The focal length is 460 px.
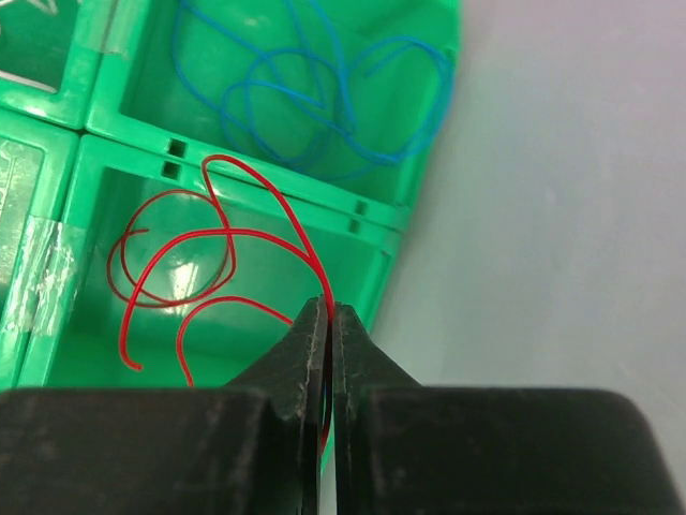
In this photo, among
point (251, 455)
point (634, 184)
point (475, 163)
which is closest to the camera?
point (251, 455)

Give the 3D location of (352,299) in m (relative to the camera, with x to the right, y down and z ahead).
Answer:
(0.005, 0.026, 0.286)

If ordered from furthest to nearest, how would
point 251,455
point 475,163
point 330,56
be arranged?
1. point 330,56
2. point 475,163
3. point 251,455

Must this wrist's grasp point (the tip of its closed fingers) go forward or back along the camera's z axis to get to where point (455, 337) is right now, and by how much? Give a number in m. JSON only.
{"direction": "forward", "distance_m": 0.095}

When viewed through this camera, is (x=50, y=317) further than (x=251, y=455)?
Yes

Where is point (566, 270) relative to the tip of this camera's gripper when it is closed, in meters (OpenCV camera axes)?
(0.098, -0.012, 0.044)

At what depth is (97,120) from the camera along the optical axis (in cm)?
17.8

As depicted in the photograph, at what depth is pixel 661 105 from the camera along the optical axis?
17.2 cm

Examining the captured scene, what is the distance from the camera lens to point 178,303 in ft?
0.92

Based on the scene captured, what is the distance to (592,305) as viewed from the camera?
7.07 inches

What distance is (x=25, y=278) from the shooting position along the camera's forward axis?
180 millimetres

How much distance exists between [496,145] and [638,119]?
2.99 inches

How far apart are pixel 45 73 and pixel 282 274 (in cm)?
16.8

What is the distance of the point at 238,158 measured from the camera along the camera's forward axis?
0.664 feet

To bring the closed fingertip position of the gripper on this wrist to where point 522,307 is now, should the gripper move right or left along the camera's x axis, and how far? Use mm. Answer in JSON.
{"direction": "right", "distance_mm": 86}

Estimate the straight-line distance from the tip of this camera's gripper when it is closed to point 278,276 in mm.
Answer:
156

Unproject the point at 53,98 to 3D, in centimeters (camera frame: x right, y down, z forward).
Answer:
(-11.0, -6.0, 17.3)

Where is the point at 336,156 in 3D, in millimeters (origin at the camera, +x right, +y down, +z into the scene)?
(-5, -65, 298)

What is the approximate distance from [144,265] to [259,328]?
8.2 centimetres

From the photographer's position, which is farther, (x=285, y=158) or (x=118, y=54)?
(x=285, y=158)

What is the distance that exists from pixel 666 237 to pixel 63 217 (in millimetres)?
224

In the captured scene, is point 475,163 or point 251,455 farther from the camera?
point 475,163

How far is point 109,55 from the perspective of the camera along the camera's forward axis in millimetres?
176

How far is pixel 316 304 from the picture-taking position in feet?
0.46

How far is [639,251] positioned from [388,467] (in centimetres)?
17.2

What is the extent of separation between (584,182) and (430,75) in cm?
11.8

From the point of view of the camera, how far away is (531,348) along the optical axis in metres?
0.20
